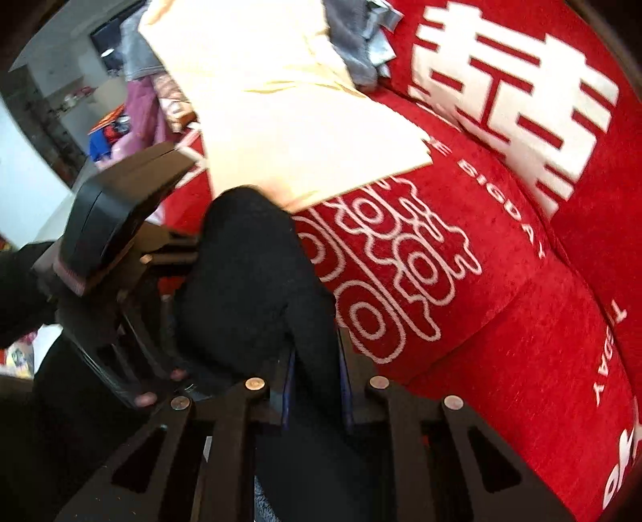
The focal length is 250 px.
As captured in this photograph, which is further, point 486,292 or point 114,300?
point 486,292

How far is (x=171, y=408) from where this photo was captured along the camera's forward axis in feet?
0.199

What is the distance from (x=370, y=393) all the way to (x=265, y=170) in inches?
10.94

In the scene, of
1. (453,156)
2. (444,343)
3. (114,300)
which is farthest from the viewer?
(453,156)

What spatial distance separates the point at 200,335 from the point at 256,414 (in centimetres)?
7.6

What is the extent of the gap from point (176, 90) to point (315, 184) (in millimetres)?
358

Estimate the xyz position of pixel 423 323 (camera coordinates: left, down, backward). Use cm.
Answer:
(-9.6, 4.5, -20.4)

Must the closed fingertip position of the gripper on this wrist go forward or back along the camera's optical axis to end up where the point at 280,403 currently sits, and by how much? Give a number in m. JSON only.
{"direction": "back", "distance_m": 0.055}

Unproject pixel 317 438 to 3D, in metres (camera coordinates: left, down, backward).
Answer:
(0.000, 0.080, -0.100)

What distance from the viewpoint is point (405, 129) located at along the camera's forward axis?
309 mm

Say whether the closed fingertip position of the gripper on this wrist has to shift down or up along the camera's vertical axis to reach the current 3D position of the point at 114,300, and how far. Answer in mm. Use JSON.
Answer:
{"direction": "up", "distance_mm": 23}

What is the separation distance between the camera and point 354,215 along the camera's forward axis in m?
0.248

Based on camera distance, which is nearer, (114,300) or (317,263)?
(114,300)

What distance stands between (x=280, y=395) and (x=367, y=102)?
438mm

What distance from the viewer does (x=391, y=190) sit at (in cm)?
26.2

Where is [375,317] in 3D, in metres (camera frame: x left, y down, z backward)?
(-0.051, 0.039, -0.208)

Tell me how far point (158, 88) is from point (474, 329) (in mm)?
610

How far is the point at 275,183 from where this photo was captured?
27.1cm

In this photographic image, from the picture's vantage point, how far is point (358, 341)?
20.1cm

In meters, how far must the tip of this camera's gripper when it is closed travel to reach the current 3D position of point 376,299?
0.100

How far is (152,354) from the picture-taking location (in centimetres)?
10.0

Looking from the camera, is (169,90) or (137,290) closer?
(137,290)

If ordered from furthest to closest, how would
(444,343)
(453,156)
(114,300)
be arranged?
1. (453,156)
2. (444,343)
3. (114,300)

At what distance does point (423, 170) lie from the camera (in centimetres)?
27.7

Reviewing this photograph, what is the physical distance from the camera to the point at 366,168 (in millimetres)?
272

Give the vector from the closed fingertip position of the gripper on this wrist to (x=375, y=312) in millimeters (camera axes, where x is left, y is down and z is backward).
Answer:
(-50, -3, -80)

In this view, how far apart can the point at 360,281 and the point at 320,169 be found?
14.6 centimetres
